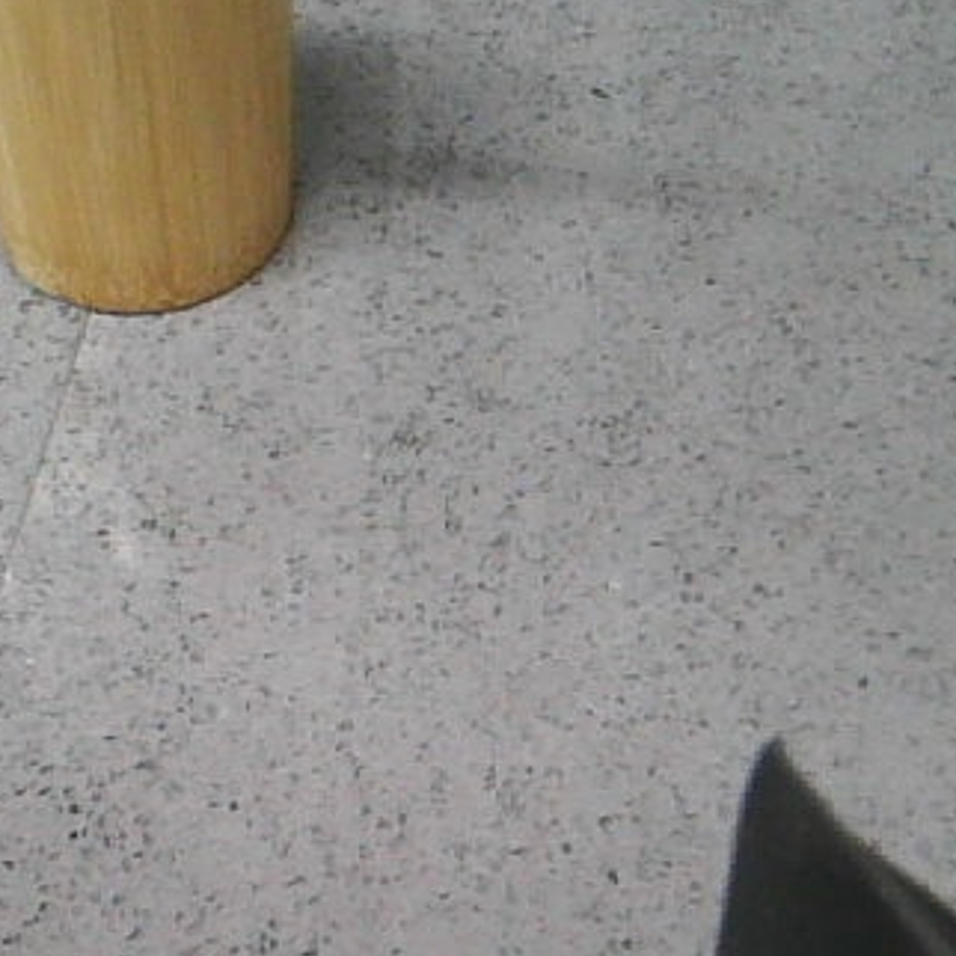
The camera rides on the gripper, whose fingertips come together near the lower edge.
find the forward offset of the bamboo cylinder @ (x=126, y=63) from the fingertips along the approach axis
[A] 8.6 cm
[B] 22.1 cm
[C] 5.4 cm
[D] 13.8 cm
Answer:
B
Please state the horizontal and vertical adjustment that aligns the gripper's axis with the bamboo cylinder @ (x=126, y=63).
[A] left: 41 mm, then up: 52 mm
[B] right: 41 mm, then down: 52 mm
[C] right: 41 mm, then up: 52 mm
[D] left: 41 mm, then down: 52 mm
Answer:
A
